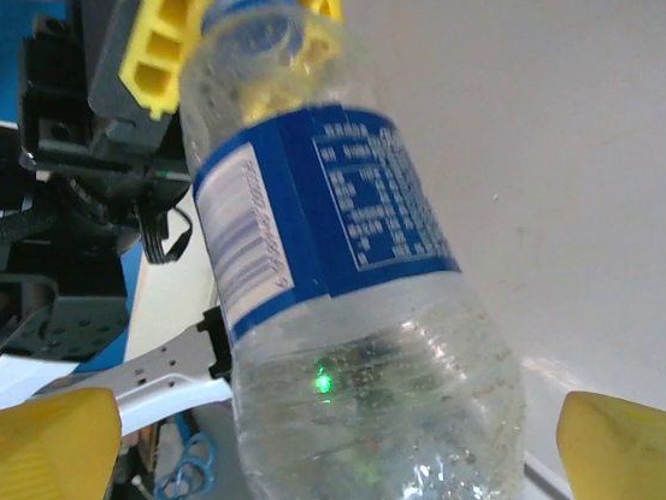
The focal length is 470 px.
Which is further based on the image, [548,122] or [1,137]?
[548,122]

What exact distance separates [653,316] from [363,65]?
271 mm

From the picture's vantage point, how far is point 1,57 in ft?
1.616

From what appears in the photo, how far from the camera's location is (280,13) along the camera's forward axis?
0.117 metres

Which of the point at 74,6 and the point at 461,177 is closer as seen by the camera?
the point at 74,6

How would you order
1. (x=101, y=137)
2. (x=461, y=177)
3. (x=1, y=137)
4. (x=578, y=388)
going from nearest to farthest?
(x=101, y=137)
(x=1, y=137)
(x=578, y=388)
(x=461, y=177)

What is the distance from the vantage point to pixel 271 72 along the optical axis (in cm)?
10.6

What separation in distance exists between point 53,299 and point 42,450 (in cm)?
20.8

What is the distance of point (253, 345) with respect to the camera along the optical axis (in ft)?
0.303

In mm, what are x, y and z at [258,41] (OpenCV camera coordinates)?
(-18, -50, 111)

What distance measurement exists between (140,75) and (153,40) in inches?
0.47

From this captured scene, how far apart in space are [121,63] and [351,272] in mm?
97

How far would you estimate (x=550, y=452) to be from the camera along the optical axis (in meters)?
0.335

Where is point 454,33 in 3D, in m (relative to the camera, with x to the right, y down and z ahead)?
(0.108, -0.193, 0.417)

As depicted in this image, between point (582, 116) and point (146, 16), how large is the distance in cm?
30.2

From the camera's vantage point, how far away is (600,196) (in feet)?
1.032

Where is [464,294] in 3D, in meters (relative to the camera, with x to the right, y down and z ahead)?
(0.026, 0.009, 0.094)

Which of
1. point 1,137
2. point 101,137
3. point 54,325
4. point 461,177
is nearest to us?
point 101,137

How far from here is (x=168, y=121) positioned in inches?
6.06

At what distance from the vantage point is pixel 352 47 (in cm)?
11.8

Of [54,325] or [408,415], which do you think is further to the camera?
[54,325]

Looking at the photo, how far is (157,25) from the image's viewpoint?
128 mm

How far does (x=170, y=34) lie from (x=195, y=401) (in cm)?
35.5
